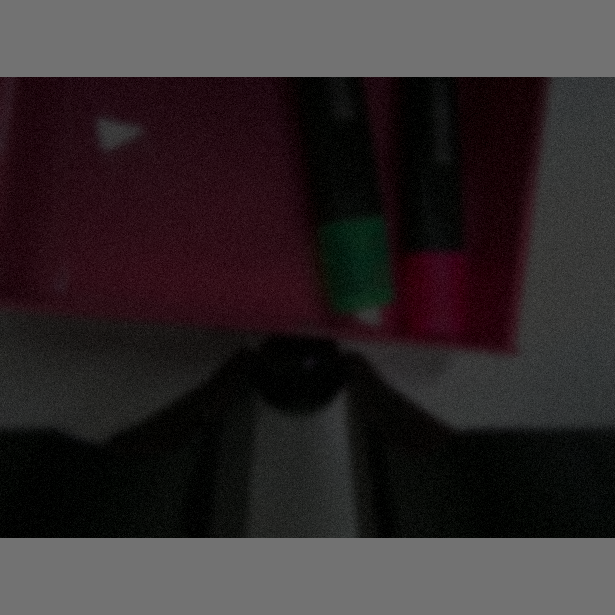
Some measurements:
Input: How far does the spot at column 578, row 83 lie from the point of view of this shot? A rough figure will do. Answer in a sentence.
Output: Its depth is about 226 mm.
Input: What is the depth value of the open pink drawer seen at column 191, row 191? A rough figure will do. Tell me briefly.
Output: Approximately 143 mm.
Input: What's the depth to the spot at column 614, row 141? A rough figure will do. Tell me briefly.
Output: Looks like 241 mm.
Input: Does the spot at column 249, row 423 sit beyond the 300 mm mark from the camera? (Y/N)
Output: N.
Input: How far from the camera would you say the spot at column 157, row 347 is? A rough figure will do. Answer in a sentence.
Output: It's roughly 141 mm from the lens.
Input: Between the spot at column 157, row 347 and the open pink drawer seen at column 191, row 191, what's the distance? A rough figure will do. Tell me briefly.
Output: About 55 mm apart.
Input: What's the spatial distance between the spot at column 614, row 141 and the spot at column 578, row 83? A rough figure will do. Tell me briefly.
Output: Straight line: 44 mm.
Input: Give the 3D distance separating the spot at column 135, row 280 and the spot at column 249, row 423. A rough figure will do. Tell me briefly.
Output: roughly 59 mm
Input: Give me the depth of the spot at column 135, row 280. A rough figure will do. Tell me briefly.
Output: 134 mm.
